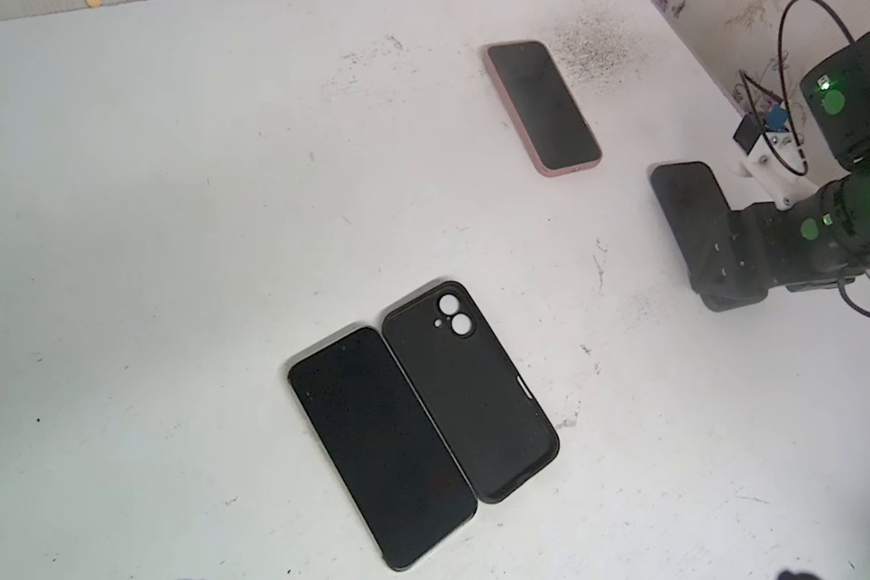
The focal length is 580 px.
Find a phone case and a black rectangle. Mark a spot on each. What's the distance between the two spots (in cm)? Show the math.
Phone case: at (491, 422), depth ≈ 42.6 cm
Black rectangle: at (365, 410), depth ≈ 40.0 cm
Gap in the image plane ≈ 8.8 cm
Depth gap = 42.6 - 40.0 = 2.6 cm
Straight-line distance = √(gap in the image plane² + depth gap²) = √(8.8² + 2.6²) = 9.2 cm
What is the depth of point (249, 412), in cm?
38.4
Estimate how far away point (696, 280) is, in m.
0.528
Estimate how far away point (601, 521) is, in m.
0.423
